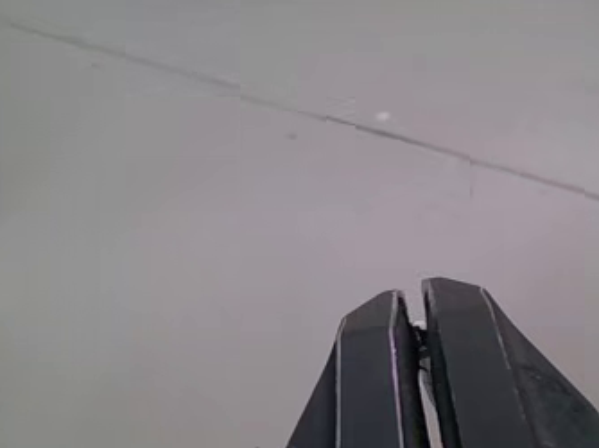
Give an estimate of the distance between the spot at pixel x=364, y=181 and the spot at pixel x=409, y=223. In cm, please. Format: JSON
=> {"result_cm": 2.8}
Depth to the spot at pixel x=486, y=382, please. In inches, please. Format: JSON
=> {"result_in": 2.7}
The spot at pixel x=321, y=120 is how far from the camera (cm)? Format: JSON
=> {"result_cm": 28.0}
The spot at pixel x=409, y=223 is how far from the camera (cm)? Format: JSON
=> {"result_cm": 22.4}
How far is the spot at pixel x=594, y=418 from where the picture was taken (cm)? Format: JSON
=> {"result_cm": 6.7}
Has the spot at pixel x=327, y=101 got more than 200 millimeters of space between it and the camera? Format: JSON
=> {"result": true}
